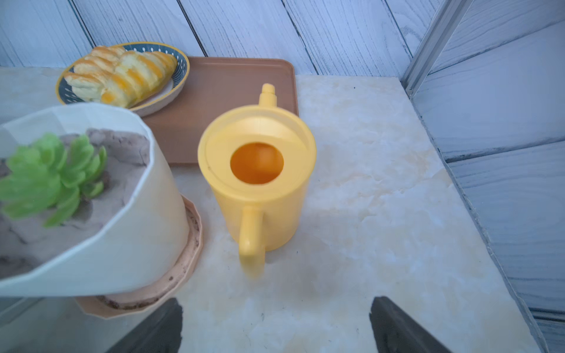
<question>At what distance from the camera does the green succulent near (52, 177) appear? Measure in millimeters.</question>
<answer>124</answer>
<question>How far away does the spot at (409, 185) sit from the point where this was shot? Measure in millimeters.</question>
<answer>291</answer>
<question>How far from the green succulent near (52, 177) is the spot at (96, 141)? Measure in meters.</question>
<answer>0.046</answer>
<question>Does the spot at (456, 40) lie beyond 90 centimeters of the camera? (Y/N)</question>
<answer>N.</answer>
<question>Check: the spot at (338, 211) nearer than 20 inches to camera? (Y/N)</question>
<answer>Y.</answer>
